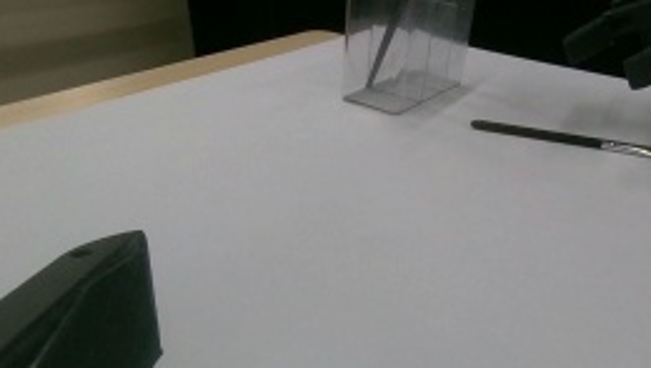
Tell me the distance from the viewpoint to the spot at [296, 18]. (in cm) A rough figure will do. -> 146cm
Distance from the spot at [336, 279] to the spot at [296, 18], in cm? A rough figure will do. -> 130cm
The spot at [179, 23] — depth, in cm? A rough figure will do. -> 184cm
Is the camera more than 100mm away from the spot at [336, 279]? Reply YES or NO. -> YES
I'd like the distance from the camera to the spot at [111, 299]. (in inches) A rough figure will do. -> 3in
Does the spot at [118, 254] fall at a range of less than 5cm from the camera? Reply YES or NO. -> NO
